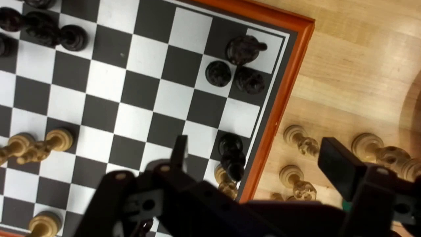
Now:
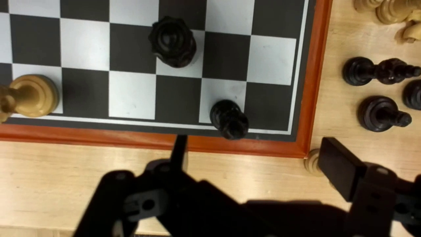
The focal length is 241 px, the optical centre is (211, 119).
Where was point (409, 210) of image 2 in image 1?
on the gripper
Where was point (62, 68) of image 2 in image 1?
[66, 211]
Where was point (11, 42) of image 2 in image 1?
[36, 191]
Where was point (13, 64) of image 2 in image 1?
[35, 204]
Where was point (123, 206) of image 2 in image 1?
on the gripper
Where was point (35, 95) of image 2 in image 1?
[45, 232]
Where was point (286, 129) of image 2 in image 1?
out of view
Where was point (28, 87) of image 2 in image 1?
[42, 225]
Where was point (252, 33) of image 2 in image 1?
hidden
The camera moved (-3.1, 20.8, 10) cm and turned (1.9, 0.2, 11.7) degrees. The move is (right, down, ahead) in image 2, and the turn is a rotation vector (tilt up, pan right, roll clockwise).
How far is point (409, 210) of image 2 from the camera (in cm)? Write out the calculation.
Match in image 1: it moves with the camera, so can't triangulate
Depth by eye ≈ 11.2 cm
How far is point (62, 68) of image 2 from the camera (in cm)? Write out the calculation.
Match in image 1: (66, 211)
Lens distortion: small
Corrected for the turn = (66, 211) rotated by (-1.9, -0.2, -11.7) degrees = (86, 249)
Parallax in y = 249 - 68 = 181 px
Pixels from centre = 249 - 119 = 130 px
Depth = (focal length * move down - pixels from centre * move ahead) / parallax = (241 * 20.8 - 130 * 10) / 181 = (5012.8 - 1300) / 181 = 3712.8 / 181 = 20.5 cm
